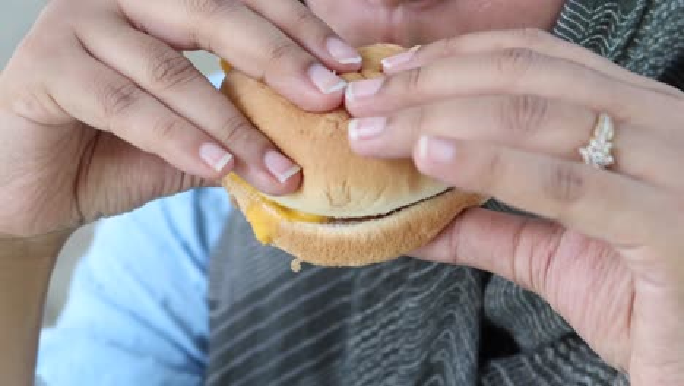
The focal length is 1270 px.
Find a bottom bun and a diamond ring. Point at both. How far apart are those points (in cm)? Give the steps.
Bottom bun: pixel (358, 231), depth ~ 49.0 cm
Diamond ring: pixel (599, 144), depth ~ 43.0 cm
Gap across the image ~ 8.7 cm
Depth gap = 49.0 - 43.0 = 6.0 cm
Distance = sqrt(gap across the image**2 + depth gap**2) = sqrt(8.7**2 + 6.0**2) = 10.6 cm
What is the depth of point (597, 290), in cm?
49.9
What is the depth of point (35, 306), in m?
0.649
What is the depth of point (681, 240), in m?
0.430
